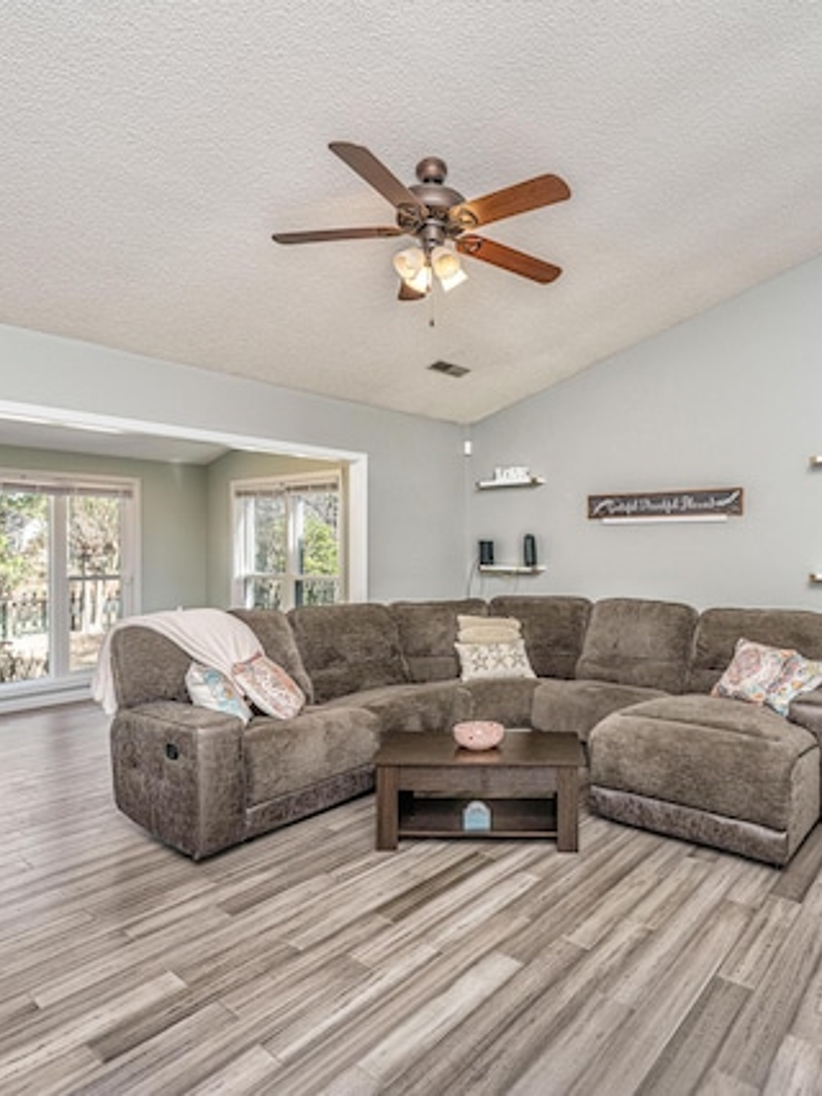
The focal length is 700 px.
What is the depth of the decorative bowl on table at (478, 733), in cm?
333.7
